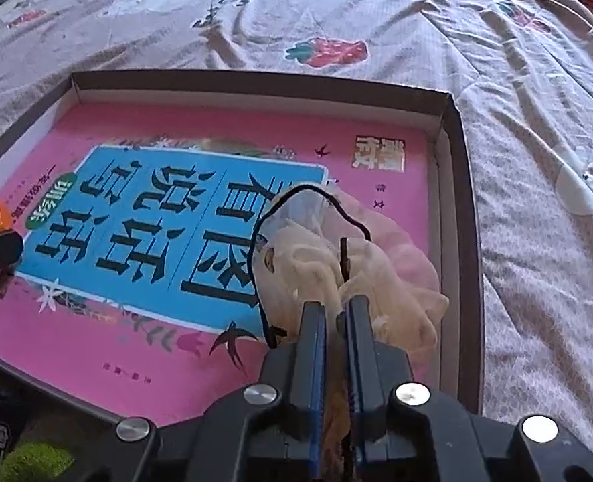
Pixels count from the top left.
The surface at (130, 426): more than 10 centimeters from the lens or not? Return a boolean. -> False
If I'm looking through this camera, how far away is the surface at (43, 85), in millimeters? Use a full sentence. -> The distance from the camera to the surface at (43, 85) is 312 millimeters.
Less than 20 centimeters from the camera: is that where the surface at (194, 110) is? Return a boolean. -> False
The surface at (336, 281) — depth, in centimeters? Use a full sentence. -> The camera is separated from the surface at (336, 281) by 12.9 centimeters.
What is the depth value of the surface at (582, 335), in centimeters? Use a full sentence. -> The estimated depth of the surface at (582, 335) from the camera is 15.4 centimeters.
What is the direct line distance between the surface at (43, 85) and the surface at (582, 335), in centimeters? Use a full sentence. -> Between the surface at (43, 85) and the surface at (582, 335), the distance is 44.5 centimeters.
